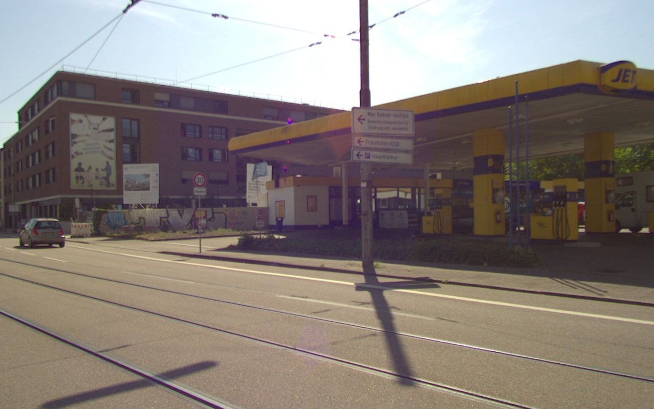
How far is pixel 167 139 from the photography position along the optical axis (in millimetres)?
57896

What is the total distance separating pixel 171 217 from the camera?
36.6 meters

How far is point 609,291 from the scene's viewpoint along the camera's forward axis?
967 cm

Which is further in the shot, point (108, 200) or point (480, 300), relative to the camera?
point (108, 200)

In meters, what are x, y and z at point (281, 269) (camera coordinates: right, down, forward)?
(-1.40, 1.92, 14.50)

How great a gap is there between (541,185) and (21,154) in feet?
219

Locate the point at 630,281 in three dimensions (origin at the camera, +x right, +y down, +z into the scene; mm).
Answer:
(6265, 1572, 10750)

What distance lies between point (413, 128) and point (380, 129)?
3.58ft

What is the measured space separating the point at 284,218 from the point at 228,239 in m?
5.37

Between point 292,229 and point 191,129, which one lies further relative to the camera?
point 191,129

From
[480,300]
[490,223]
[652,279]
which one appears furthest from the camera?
[490,223]

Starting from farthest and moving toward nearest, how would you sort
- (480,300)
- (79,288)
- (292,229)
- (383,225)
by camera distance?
(383,225)
(292,229)
(79,288)
(480,300)

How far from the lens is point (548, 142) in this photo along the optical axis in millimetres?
27152

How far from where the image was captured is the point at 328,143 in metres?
23.9

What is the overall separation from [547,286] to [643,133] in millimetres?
18868

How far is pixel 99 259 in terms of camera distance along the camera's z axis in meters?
18.0

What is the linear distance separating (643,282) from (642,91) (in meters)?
7.57

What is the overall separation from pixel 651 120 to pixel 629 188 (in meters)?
4.67

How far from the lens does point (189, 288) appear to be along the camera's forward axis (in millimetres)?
10064

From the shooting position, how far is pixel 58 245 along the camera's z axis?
24.3 meters

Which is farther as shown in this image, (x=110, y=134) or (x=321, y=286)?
(x=110, y=134)

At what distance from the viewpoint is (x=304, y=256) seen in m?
17.7

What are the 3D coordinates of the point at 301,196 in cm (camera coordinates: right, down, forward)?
(-179, -55, 3211)
